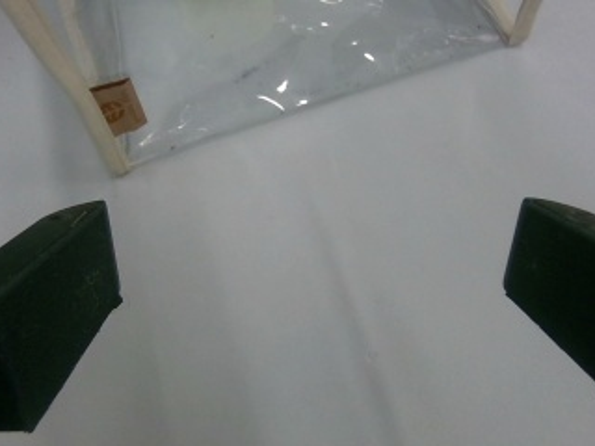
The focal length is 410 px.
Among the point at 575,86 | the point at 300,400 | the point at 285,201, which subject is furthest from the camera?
the point at 575,86

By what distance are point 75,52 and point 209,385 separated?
21.1 cm

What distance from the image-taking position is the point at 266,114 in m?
0.230

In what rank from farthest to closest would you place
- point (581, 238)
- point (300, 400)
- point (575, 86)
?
point (575, 86)
point (300, 400)
point (581, 238)

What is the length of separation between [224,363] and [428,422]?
0.096 metres

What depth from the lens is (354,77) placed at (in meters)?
0.239

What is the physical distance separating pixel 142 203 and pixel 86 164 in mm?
41

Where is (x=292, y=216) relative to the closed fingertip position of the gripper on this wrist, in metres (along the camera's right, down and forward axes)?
(-0.007, -0.010, 0.099)

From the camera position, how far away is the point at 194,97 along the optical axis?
0.233 metres

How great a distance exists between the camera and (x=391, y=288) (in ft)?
0.658

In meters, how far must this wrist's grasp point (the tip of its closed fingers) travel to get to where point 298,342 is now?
0.094

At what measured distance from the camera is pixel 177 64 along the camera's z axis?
241mm

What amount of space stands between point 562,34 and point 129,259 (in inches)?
11.27

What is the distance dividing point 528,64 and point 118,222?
25.3cm

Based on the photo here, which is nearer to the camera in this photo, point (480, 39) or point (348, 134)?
point (348, 134)

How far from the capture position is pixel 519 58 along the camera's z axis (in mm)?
246

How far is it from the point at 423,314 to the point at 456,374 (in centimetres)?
3.0

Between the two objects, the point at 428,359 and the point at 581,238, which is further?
the point at 428,359

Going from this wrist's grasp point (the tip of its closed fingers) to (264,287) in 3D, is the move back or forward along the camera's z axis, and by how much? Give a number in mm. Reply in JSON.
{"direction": "forward", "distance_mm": 87}

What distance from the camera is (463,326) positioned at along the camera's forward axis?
196mm

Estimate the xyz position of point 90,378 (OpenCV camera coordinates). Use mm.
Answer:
(-97, 73, 185)

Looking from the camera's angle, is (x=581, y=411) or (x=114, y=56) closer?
(x=581, y=411)

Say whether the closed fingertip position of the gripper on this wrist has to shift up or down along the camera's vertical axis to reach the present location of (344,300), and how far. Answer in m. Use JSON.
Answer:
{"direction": "down", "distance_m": 0.031}

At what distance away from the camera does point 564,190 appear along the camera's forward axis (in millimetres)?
219

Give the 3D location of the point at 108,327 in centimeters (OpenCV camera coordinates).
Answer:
(-9.2, 5.1, 19.2)

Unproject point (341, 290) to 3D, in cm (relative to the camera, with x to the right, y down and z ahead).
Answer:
(2.1, 3.3, 20.0)

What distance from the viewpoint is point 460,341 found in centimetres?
19.3
